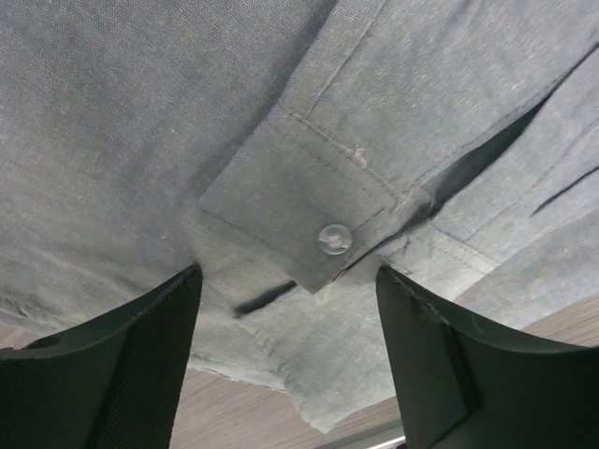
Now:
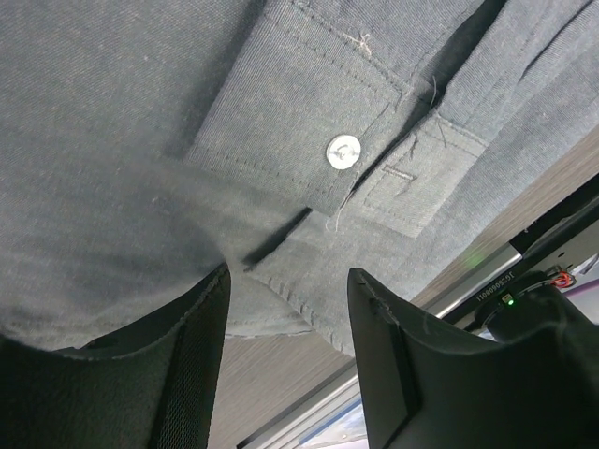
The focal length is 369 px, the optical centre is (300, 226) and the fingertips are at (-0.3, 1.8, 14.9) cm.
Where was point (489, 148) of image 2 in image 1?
[500, 267]
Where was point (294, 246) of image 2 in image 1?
[284, 308]
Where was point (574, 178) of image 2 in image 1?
out of view
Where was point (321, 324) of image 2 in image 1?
[294, 389]
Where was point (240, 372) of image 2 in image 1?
[224, 415]
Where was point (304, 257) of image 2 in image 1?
[293, 320]
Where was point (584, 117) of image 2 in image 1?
out of view
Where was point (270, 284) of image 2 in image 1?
[255, 336]
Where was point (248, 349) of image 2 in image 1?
[234, 396]
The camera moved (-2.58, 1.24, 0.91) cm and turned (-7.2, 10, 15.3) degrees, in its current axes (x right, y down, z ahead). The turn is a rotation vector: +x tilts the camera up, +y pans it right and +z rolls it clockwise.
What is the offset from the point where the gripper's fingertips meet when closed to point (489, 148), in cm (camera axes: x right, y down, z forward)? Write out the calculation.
Same point in image 1: (500, 267)
Lens distortion: small
With the camera's turn undone = (500, 267) rotated by (7.2, -10, -15.3) degrees = (422, 177)
Disparity in x = 422 − 489 = -67 px
Pixels from centre = 422 − 300 = 122 px
Depth = (focal length × move right − pixels from centre × move ahead) ÷ disparity = (369 × (-2.58) − 122 × 0.91) ÷ (-67) = (-952.02 − 111.02) ÷ (-67) = -1063.04 ÷ (-67) = 15.9 cm
Right of the camera = (x − centre x) × depth ÷ focal length = (489 − 300) × 15.9 ÷ 369 = 8.1 cm
Down from the camera = (y − centre y) × depth ÷ focal length = (148 − 226) × 15.9 ÷ 369 = -3.4 cm
Offset = (right, down, depth) − fingertips = (8.1, -3.4, 15.9) − (-0.3, 1.8, 14.9) = (8.4, -5.2, 1.0) cm
Between the fingers? no
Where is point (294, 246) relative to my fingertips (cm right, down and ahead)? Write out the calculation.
Same point in image 1: (284, 308)
Lens distortion: small
With the camera's turn undone = (284, 308) rotated by (7.2, -10, -15.3) degrees = (236, 272)
Disparity in x = 236 − 294 = -58 px
Pixels from centre = 236 − 300 = -64 px
Depth = (focal length × move right − pixels from centre × move ahead) ÷ disparity = (369 × (-2.58) − (-64) × 0.91) ÷ (-58) = (-952.02 − (-58.24)) ÷ (-58) = -893.78 ÷ (-58) = 15.4 cm
Right of the camera = (x − centre x) × depth ÷ focal length = (294 − 300) × 15.4 ÷ 369 = -0.3 cm
Down from the camera = (y − centre y) × depth ÷ focal length = (246 − 226) × 15.4 ÷ 369 = 0.8 cm
Offset = (right, down, depth) − fingertips = (-0.3, 0.8, 15.4) − (-0.3, 1.8, 14.9) = (0.0, -1.0, 0.5) cm
Between the fingers? maybe
